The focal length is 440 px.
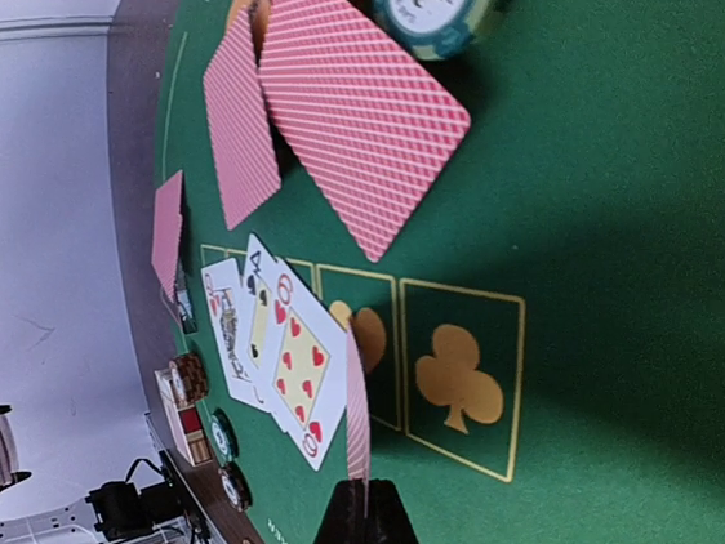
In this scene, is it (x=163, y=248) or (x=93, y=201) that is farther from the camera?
(x=93, y=201)

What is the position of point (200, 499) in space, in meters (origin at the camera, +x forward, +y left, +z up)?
(0.504, 0.215, -0.305)

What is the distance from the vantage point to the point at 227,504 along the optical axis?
0.383 m

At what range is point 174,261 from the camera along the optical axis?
283mm

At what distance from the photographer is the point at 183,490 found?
57.6 cm

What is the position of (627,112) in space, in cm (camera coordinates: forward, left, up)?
(7.2, -5.2, 3.1)

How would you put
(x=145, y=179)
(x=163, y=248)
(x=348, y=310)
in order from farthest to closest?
(x=145, y=179)
(x=163, y=248)
(x=348, y=310)

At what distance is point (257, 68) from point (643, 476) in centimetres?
18.3

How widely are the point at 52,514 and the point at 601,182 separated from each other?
0.725m

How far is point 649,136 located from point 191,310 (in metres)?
0.313

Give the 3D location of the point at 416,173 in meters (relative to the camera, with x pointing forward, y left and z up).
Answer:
(0.111, -0.014, 0.026)

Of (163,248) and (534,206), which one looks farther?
(163,248)

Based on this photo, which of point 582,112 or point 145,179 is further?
point 145,179

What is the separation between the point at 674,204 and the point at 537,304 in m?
0.040

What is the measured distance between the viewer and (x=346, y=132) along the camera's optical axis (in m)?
0.128

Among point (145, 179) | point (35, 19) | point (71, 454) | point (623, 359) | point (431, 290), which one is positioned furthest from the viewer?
point (71, 454)

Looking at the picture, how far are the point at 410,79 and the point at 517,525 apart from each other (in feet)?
0.419

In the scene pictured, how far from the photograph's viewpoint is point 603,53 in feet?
0.236

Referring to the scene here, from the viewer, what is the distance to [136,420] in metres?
0.750

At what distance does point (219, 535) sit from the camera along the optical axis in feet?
1.569

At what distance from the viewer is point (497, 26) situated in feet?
0.290

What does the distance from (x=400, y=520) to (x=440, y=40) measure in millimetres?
103

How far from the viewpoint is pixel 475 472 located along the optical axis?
12.0cm
